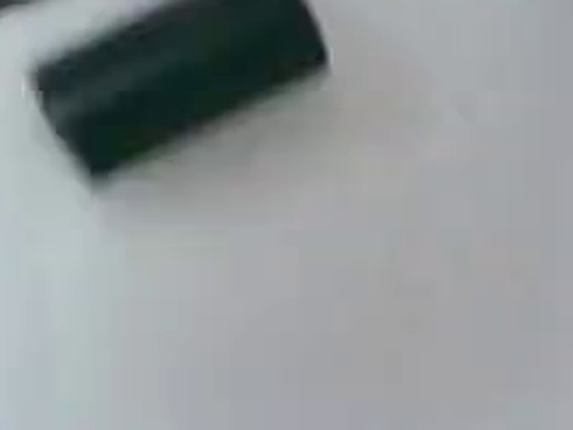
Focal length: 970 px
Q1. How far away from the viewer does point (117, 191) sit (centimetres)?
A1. 30cm.

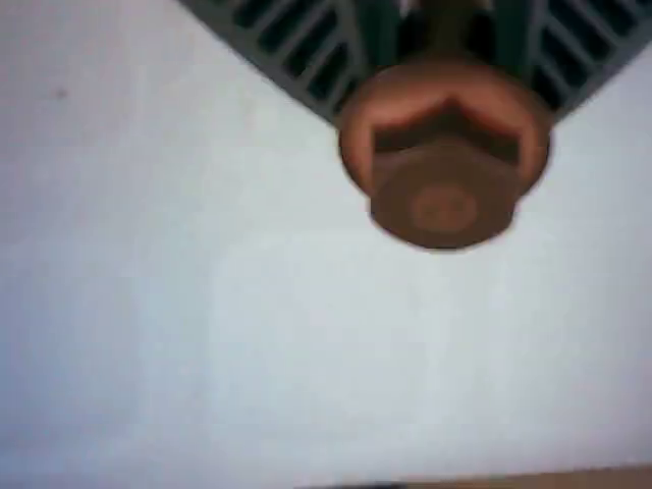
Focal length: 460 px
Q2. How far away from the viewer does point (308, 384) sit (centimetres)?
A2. 26cm.

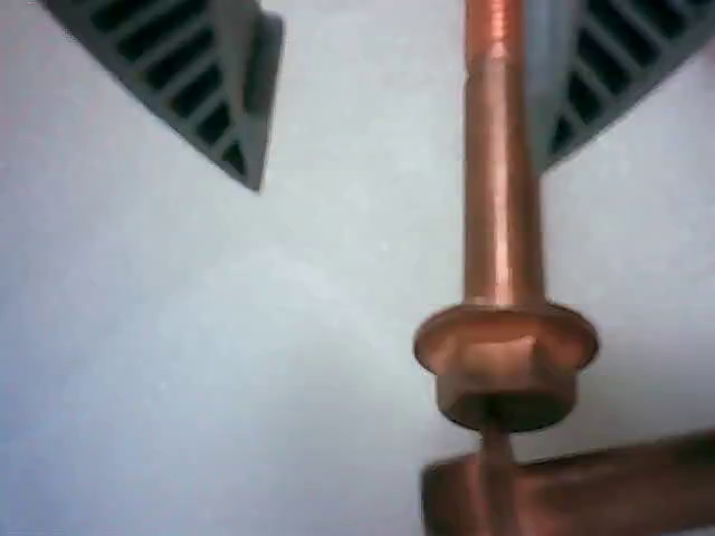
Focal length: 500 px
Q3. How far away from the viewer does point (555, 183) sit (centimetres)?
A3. 15cm.

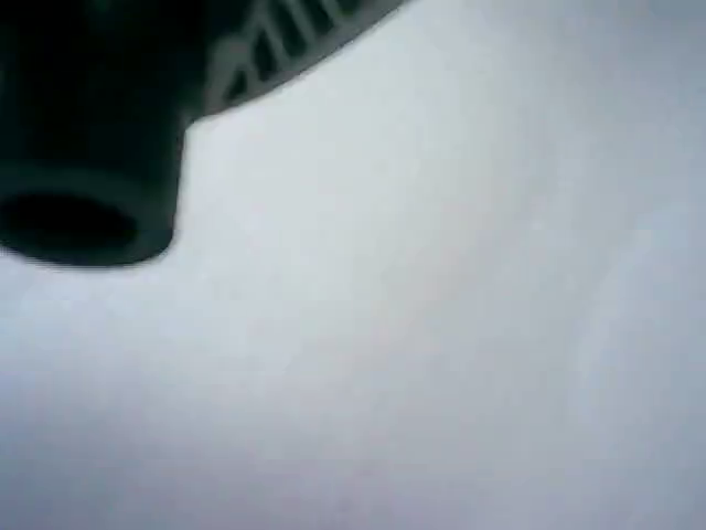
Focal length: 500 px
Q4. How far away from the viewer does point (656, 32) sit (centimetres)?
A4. 17cm.

